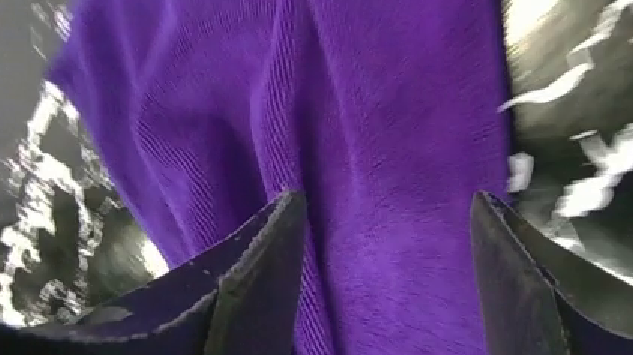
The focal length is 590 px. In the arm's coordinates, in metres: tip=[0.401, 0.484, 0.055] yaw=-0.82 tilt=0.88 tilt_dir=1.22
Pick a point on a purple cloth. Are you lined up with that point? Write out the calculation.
Purple cloth: at (288, 33)
Going straight down, the gripper lands at: (440, 182)
Offset right in the picture ≈ -0.051 m
Offset up in the picture ≈ 0.046 m
Picture right, in the arm's axes = (cos(yaw), sin(yaw)) = (cos(-0.82), sin(-0.82)) = (0.682, -0.731)
Picture up, in the arm's axes = (-sin(yaw), cos(yaw)) = (0.731, 0.682)
Move = offset right × picture right + offset up × picture up = -0.051 × (0.682, -0.731) + 0.046 × (0.731, 0.682) = (-0.001, 0.069) m
Goal = tip + move = (0.401, 0.484) + (-0.001, 0.069) = (0.400, 0.553) m
Length of the move = √((-0.001)² + 0.069²) = 0.069 m
Lined up (within 0.02 m)? 0.069 ≥ 0.02, so no
